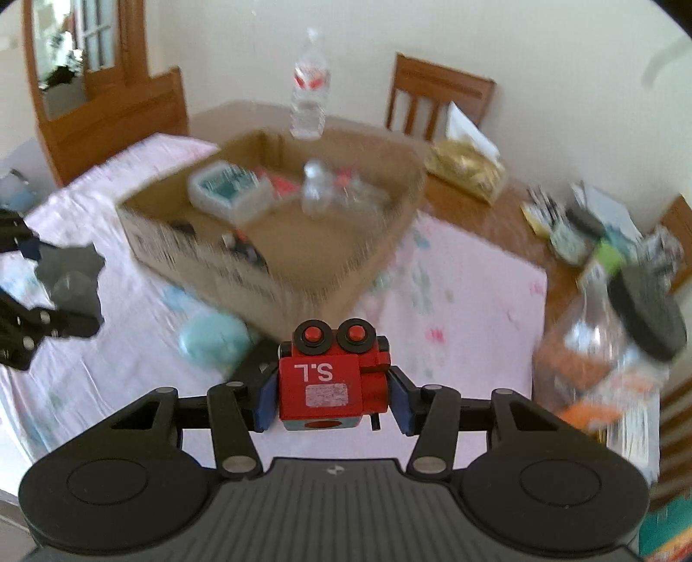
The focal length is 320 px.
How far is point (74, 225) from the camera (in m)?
0.35
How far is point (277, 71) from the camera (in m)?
1.24
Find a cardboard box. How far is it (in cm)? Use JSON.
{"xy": [323, 262], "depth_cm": 31.7}
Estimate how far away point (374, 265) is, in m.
0.29
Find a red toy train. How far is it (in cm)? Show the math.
Position in the image: (332, 373)
Edge pixels: (279, 375), (385, 373)
Size in pixels = sqrt((385 - 279)^2 + (375 - 373)^2) = 106 px
True size ≈ 4.3 cm
Depth = focal length * true size / size in pixels = 320 * 4.3 / 106 = 13.0 cm
